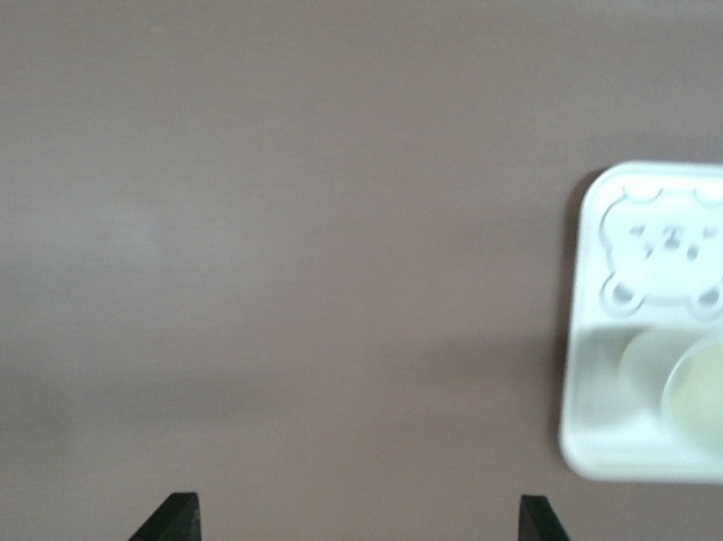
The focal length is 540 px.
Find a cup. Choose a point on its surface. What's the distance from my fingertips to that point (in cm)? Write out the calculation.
Where the fingertips would meet: pixel (359, 524), depth: about 16.4 cm
Cup: pixel (719, 389), depth: about 34.7 cm
Ahead = object depth - fingertip depth = 34.7 - 16.4 = 18.3 cm
Right of the fingertips: about 22.1 cm
Down from the fingertips: about -1.7 cm
Distance = sqrt(ahead^2 + right^2 + down^2) = sqrt(18.3^2 + 22.1^2 + (-1.7)^2) = 28.7 cm
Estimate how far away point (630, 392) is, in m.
0.396
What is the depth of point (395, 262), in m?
0.379
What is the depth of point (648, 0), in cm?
35.5
